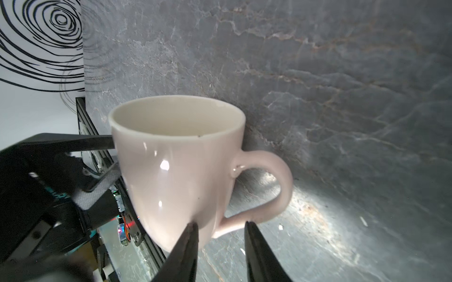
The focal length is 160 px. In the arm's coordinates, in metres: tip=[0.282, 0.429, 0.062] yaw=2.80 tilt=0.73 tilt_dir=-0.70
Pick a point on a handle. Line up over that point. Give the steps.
Handle: pixel (274, 185)
Spot straight below the gripper: (238, 211)
Offset right in the picture ≈ 0.014 m
Offset up in the picture ≈ 0.011 m
Picture right, in the arm's axes = (cos(yaw), sin(yaw)) = (cos(2.80), sin(2.80)) = (-0.942, 0.335)
Picture up, in the arm's axes = (-sin(yaw), cos(yaw)) = (-0.335, -0.942)
Move = offset right × picture right + offset up × picture up = 0.014 × (-0.942, 0.335) + 0.011 × (-0.335, -0.942) = (-0.017, -0.006) m
Target = tip + move = (0.282, 0.429) + (-0.017, -0.006) = (0.265, 0.423) m
Distance to move = √((-0.017)² + (-0.006)²) = 0.018 m
Lined up before moving (within 0.02 m)? 0.018 < 0.02, so yes
